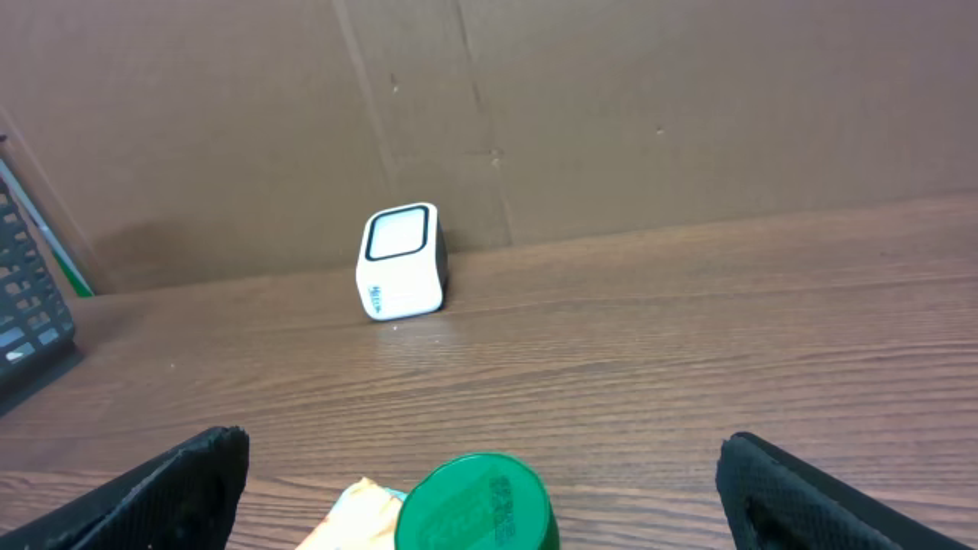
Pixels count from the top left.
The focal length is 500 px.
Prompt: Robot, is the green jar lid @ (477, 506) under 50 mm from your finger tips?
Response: no

